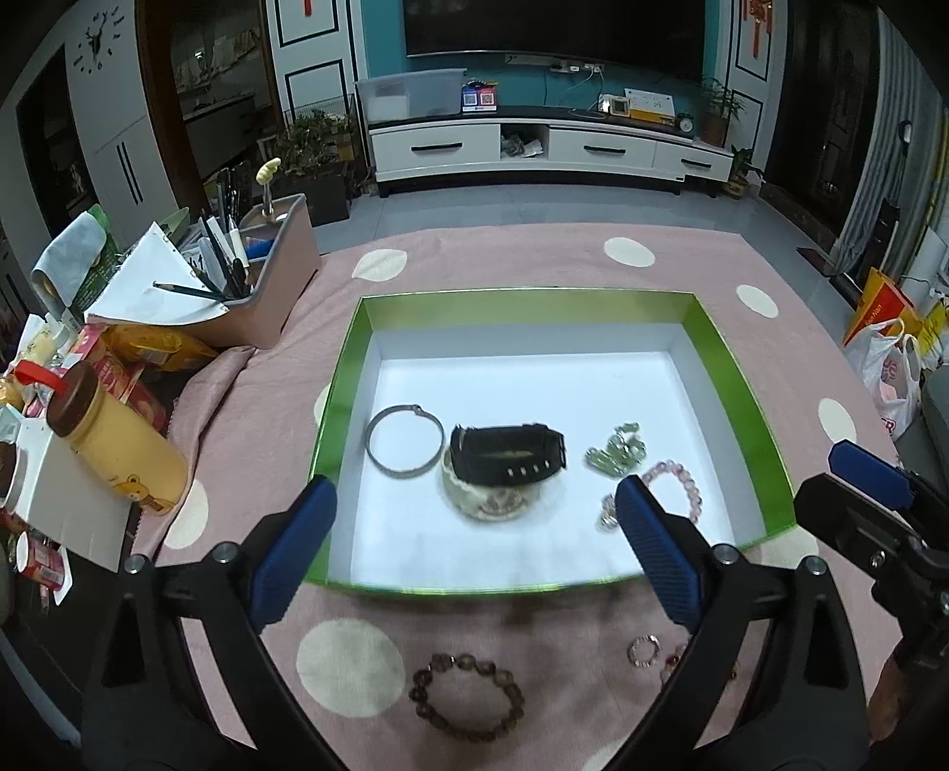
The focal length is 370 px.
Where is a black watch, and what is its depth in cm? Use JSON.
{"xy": [507, 456], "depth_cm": 19.5}
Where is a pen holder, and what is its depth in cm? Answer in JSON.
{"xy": [267, 279], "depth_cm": 31.6}
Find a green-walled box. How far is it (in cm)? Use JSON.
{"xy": [735, 379], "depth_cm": 21.2}
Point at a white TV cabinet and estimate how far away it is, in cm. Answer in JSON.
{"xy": [534, 148], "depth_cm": 155.3}
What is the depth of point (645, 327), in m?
0.290
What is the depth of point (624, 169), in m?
1.581
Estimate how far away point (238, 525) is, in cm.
21.8
